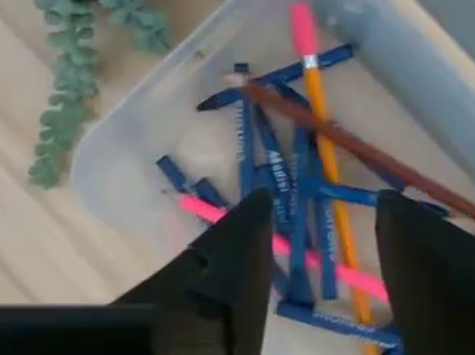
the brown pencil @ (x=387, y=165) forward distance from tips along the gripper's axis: 124mm
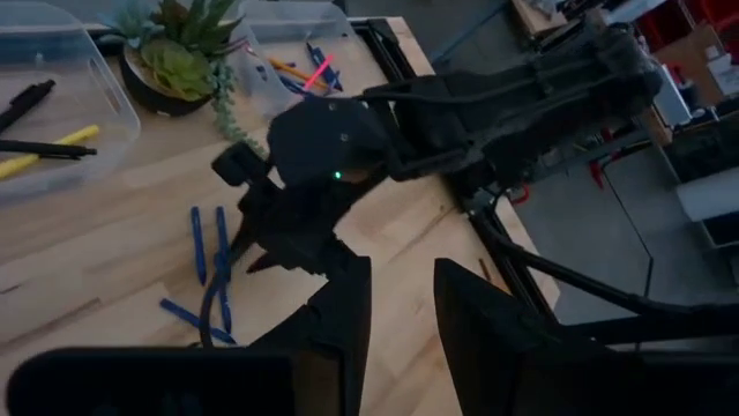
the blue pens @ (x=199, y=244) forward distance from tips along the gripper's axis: 273mm
